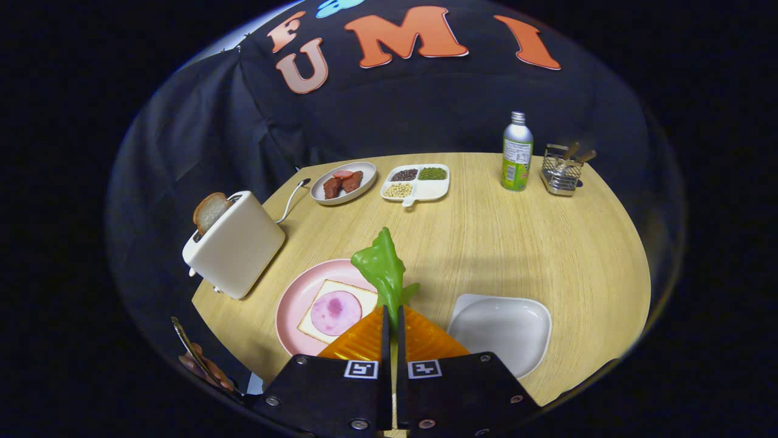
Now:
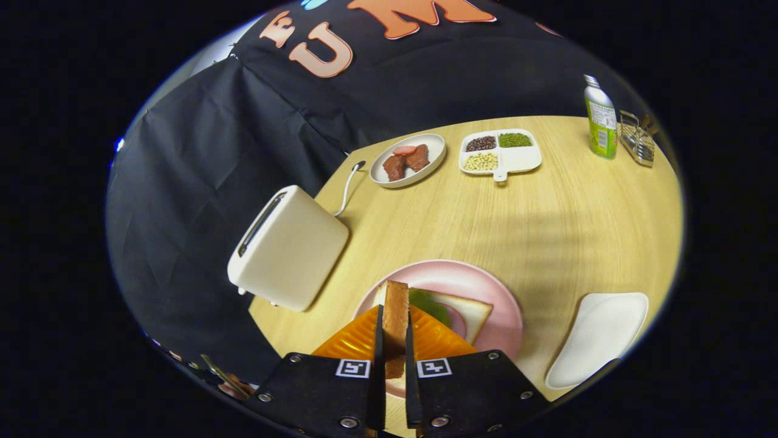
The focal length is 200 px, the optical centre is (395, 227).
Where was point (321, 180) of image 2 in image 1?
[270, 190]
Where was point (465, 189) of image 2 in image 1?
[381, 211]
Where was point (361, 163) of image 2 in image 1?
[306, 180]
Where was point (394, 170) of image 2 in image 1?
[331, 190]
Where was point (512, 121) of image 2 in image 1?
[440, 156]
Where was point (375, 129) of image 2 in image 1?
[326, 150]
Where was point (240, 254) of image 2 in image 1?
[196, 240]
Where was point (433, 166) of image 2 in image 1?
[361, 190]
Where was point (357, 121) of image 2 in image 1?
[313, 139]
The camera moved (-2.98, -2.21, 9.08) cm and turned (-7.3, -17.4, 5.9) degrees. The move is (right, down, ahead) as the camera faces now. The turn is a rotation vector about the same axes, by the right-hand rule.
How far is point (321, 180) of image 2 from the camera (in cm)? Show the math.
Match in image 1: (270, 190)
Lens distortion: too large to triangulate
Estimated depth ≈ 105.2 cm
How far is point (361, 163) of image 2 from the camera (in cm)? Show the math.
Match in image 1: (306, 180)
Lens distortion: too large to triangulate
Estimated depth ≈ 65.2 cm
